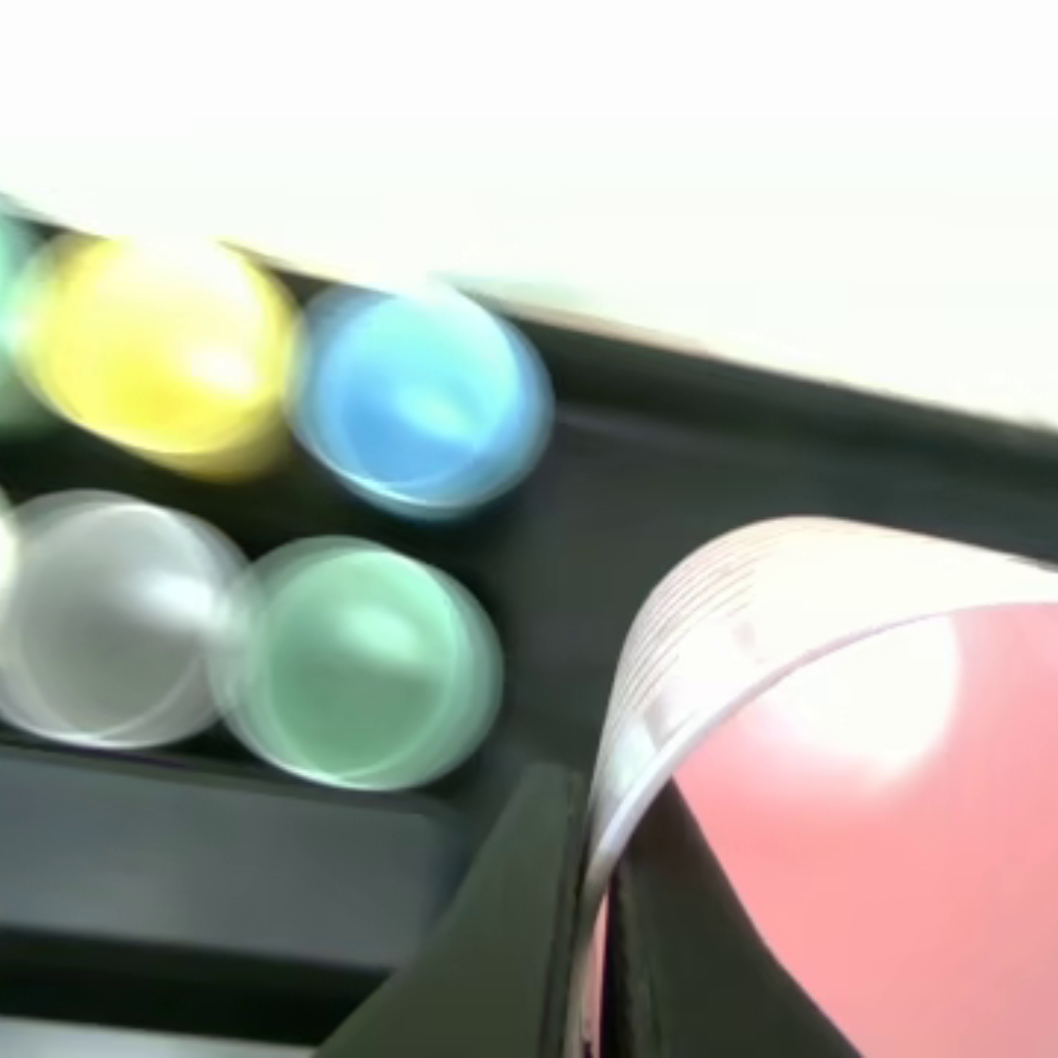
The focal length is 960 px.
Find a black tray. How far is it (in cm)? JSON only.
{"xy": [706, 445], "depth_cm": 41.9}
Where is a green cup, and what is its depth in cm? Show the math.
Location: (362, 656)
Opposite edges: (322, 783), (398, 554)
Apparent size = √((398 - 322)² + (783 - 554)²) = 241 px
Physical size ≈ 7.6 cm
Distance = focal length · physical size / apparent size = 960 · 7.6 / 241 = 30.3 cm
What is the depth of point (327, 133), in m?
0.28
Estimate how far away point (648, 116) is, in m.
0.28
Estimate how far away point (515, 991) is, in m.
0.06
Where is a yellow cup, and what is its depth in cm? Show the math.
Location: (160, 357)
Opposite edges: (25, 345), (292, 366)
Apparent size = √((292 - 25)² + (366 - 345)²) = 268 px
Physical size ≈ 8.4 cm
Distance = focal length · physical size / apparent size = 960 · 8.4 / 268 = 30.1 cm
